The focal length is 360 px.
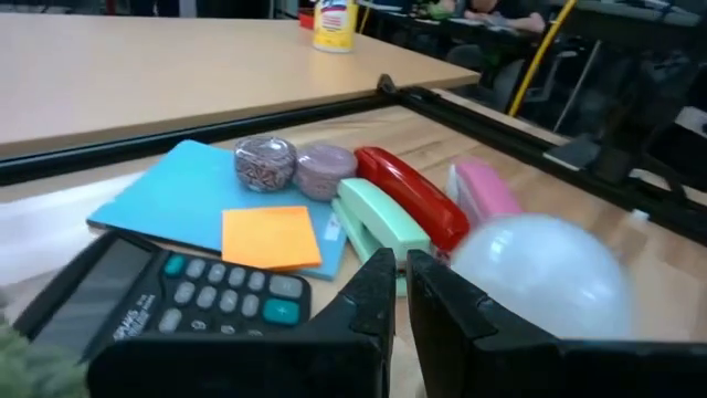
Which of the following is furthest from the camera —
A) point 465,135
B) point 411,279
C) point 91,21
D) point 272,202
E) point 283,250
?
point 91,21

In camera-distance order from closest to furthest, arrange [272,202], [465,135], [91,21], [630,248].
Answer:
1. [272,202]
2. [630,248]
3. [465,135]
4. [91,21]

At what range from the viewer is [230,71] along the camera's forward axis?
2.225 feet

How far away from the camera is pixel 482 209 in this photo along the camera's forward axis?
0.286 metres

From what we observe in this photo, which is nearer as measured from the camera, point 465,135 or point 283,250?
point 283,250

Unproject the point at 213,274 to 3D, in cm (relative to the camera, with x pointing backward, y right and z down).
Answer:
(-23.8, -9.6, 4.8)

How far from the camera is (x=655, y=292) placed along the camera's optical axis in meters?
0.337

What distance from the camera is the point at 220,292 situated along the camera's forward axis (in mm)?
231

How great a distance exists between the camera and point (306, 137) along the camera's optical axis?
1.633 ft

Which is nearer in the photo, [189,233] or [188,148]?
[189,233]

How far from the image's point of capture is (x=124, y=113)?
46.4 centimetres

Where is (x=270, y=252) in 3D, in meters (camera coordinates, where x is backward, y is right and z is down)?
(-0.282, -0.068, 0.039)

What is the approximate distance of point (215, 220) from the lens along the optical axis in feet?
1.028

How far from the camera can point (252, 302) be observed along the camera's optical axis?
230mm

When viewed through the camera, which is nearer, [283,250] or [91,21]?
[283,250]

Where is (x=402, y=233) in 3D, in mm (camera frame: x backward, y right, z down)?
(-262, 34, 22)

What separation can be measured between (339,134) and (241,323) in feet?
1.160

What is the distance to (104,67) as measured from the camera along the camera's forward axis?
59.8 cm

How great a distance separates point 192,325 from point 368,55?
34.89 inches

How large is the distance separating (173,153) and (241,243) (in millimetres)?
171

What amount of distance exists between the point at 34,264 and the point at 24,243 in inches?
1.15

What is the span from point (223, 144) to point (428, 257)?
0.408 meters
